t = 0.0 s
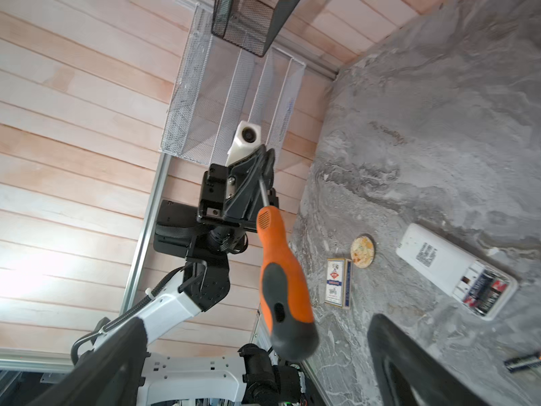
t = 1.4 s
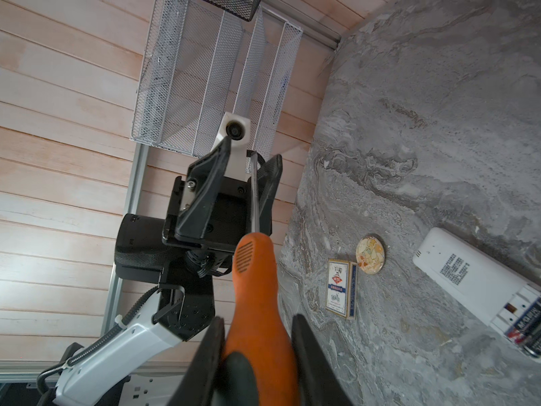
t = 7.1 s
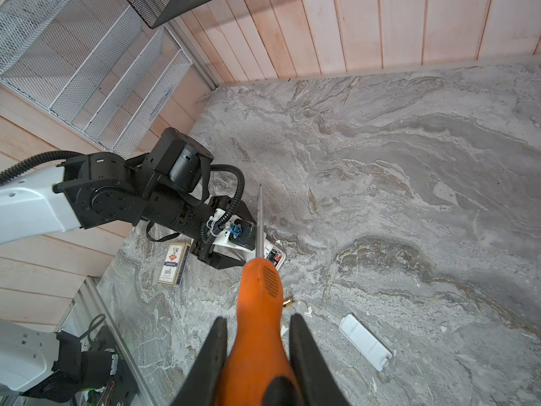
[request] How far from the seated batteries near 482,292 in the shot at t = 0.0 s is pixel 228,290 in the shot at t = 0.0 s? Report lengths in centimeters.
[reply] 31 cm.
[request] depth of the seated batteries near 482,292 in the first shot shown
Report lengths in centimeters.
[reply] 27 cm.
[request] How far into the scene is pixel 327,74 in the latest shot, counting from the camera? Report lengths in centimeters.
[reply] 57 cm.
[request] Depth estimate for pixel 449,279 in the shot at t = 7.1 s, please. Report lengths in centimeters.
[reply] 29 cm.
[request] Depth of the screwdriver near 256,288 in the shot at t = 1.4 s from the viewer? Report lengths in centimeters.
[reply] 9 cm.
